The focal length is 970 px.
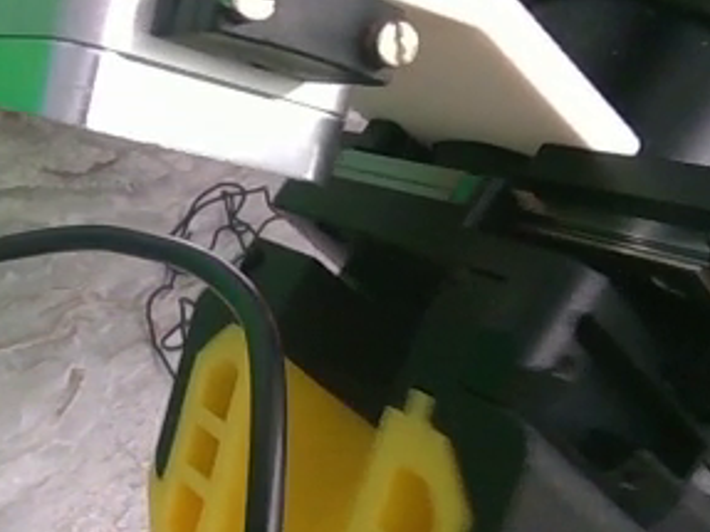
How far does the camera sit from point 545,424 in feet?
0.421

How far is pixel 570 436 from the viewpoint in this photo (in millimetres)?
133

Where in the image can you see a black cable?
(53,246)

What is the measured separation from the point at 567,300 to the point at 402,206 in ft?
0.118

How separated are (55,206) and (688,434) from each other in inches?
13.14

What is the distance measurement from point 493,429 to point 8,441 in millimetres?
269

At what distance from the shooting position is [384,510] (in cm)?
13.2

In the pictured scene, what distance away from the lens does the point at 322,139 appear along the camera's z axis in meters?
0.116

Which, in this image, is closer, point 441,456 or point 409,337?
point 441,456

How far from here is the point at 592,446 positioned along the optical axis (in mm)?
137

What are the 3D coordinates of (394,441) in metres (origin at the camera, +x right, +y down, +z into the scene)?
(0.005, 0.024, 0.133)

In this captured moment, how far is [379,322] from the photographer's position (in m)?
0.169

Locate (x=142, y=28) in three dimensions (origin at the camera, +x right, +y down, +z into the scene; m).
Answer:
(-0.023, -0.025, 0.102)

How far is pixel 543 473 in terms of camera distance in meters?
0.119

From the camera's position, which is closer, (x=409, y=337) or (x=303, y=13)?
(x=303, y=13)

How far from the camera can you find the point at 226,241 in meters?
0.462

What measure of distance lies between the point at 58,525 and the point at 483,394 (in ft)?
0.839

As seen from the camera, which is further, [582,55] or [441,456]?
[582,55]
